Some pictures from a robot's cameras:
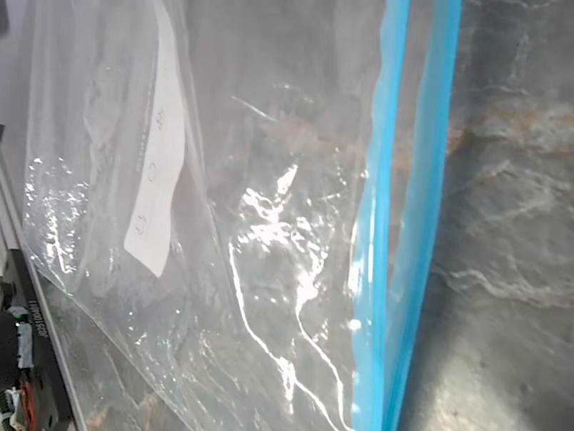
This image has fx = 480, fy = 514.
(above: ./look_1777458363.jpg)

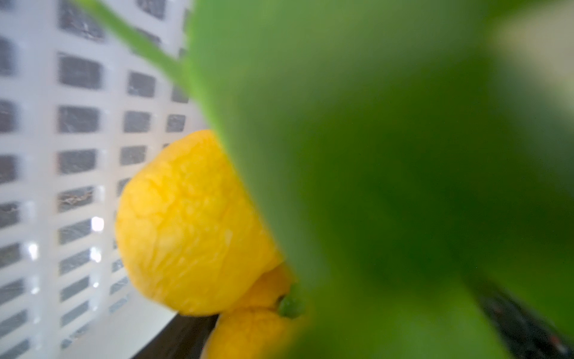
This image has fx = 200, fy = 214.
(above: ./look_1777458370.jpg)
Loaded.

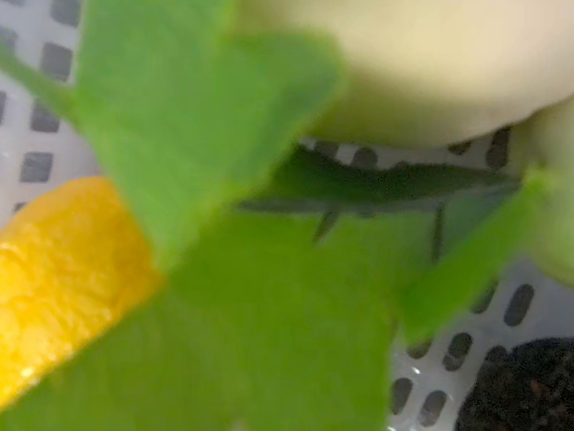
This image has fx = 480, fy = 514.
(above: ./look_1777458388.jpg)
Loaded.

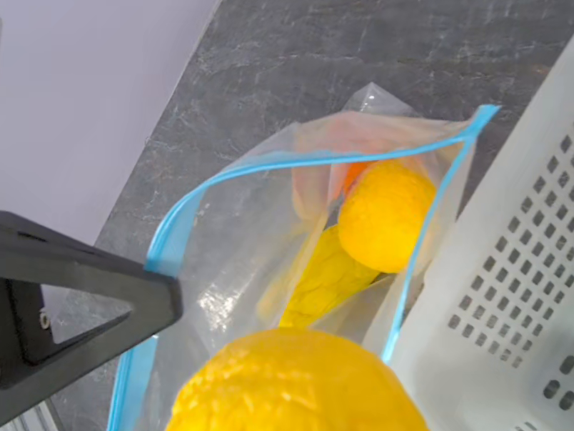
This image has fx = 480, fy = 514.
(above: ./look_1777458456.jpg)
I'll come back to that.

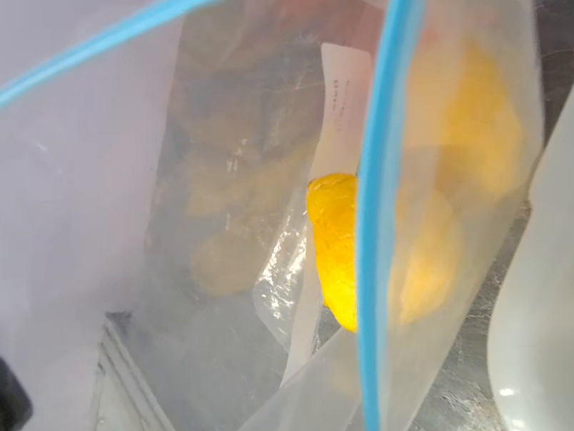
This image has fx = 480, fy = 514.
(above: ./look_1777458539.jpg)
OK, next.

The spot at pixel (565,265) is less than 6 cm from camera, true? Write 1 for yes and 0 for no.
0
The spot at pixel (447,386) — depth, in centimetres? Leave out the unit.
26.1
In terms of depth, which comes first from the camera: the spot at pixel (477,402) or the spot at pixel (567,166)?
spot at pixel (567,166)
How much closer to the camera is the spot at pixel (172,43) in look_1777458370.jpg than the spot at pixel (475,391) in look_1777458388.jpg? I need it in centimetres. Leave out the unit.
2.4
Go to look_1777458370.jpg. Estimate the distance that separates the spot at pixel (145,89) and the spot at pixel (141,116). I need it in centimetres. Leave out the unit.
0.8
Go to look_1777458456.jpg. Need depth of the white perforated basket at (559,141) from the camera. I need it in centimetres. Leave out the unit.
22.0
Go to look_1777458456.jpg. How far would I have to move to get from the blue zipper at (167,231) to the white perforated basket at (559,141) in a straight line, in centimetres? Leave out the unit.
17.5
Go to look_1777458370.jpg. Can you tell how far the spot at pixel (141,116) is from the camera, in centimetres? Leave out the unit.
6.4
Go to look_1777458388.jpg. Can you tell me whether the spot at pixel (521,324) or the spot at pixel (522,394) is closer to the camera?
spot at pixel (522,394)
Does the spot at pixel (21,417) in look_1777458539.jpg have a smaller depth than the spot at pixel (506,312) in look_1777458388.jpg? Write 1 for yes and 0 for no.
1
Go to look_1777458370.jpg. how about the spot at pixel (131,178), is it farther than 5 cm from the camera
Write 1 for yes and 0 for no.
1
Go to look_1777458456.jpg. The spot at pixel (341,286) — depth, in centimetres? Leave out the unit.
32.1
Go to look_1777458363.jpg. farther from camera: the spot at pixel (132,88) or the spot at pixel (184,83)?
spot at pixel (132,88)
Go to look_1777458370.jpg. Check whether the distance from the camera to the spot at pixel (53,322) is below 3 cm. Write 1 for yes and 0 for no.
0
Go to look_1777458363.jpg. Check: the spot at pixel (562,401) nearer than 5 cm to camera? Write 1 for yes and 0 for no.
0
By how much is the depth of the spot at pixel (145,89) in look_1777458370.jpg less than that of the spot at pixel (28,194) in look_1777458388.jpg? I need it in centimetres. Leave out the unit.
4.5
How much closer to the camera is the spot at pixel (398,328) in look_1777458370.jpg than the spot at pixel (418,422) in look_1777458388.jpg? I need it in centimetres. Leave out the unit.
6.7
